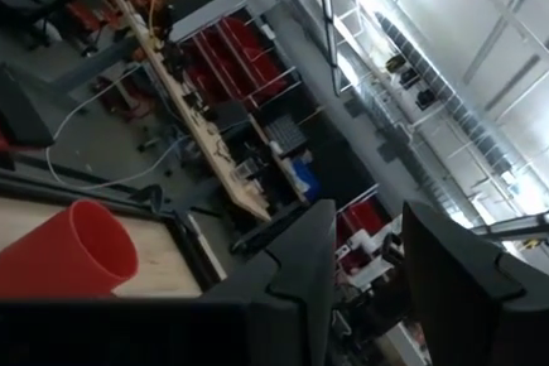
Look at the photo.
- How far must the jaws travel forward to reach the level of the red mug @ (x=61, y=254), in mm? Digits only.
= 187
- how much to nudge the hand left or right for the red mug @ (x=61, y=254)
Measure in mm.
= 236 to the left
